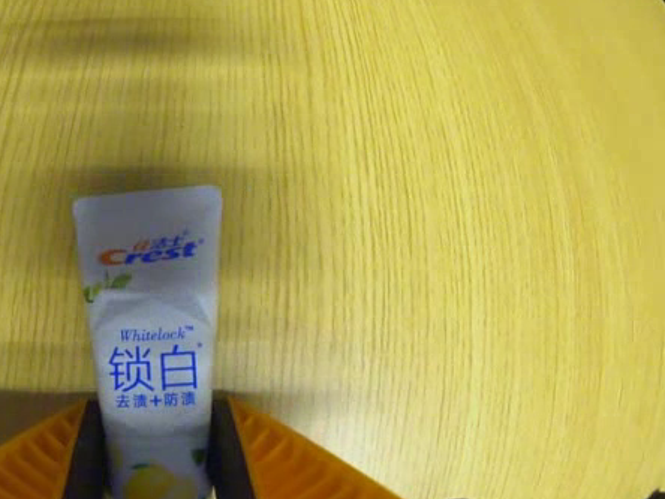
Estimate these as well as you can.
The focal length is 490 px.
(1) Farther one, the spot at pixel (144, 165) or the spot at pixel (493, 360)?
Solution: spot at pixel (493, 360)
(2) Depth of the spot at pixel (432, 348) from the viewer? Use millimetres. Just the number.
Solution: 174
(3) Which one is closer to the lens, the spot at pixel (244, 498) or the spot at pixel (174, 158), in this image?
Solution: spot at pixel (244, 498)
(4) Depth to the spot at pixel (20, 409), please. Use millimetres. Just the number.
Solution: 120
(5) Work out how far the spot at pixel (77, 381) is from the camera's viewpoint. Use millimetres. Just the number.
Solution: 129
